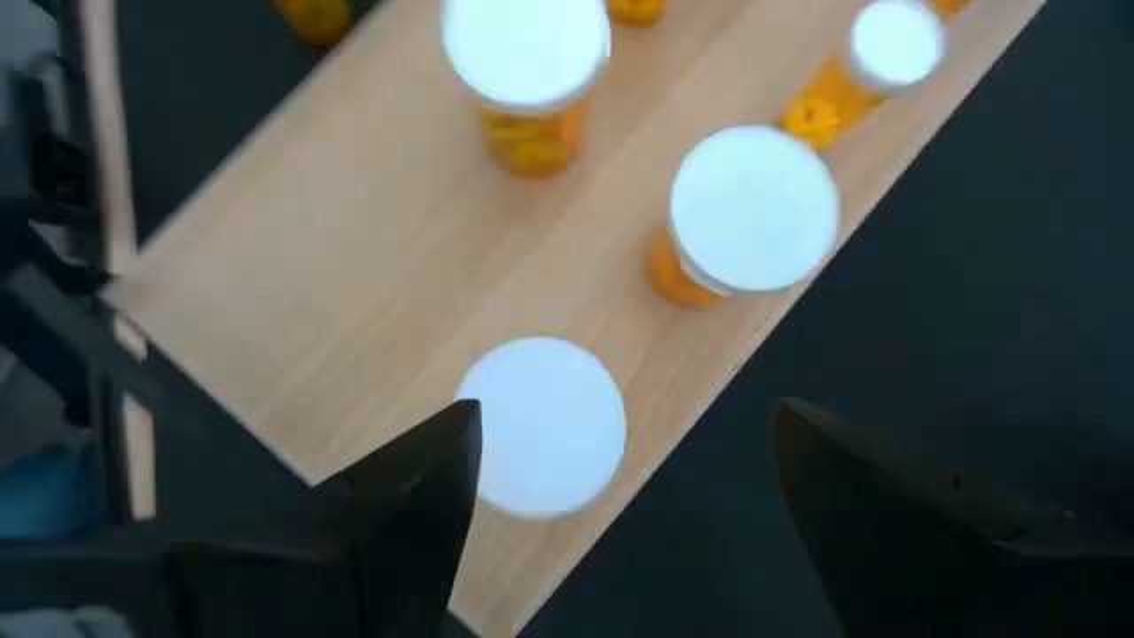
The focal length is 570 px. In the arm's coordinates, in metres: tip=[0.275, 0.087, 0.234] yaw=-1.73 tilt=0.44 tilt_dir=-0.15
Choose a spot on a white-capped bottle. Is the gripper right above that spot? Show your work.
White-capped bottle: pixel (541, 426)
Spot straight below the gripper: (612, 406)
Gap right in the image ≈ -0.018 m
Gap up in the image ≈ -0.005 m
Image right, in the arm's axes = (cos(yaw), sin(yaw)) = (cos(-1.73), sin(-1.73)) = (-0.159, -0.987)
Image up, in the arm's axes = (-sin(yaw), cos(yaw)) = (0.987, -0.159)
Move = gap right × image right + gap up × image up = -0.018 × (-0.159, -0.987) + (-0.005) × (0.987, -0.159) = (-0.002, 0.019) m
New position = tip + move = (0.275, 0.087) + (-0.002, 0.019) = (0.273, 0.106) m
Length of the move = √((-0.002)² + 0.019²) = 0.019 m
Lined up (within 0.02 m)? 0.019 < 0.02, so yes
